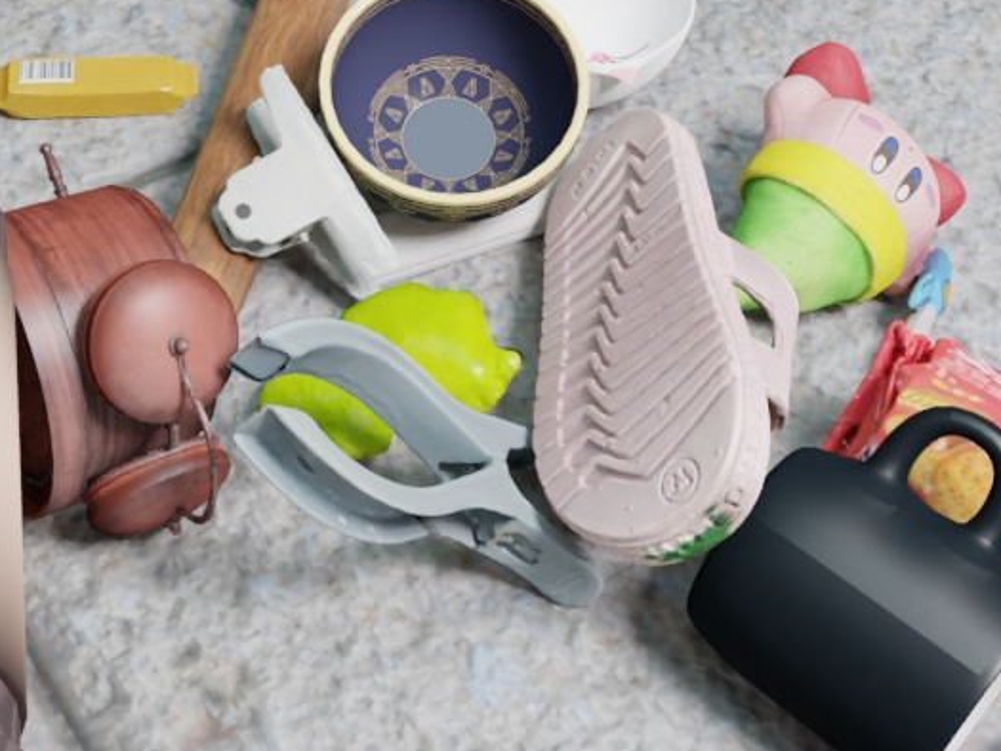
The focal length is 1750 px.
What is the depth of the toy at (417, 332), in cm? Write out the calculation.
Endpoints: (260, 406), (485, 313)
Actual size ≈ 9.7 cm
Apparent size = √((485 − 260)² + (406 − 313)²) = 243 px
Depth = focal length × actual size / apparent size = 1750 × 9.7 / 243 = 69.9 cm
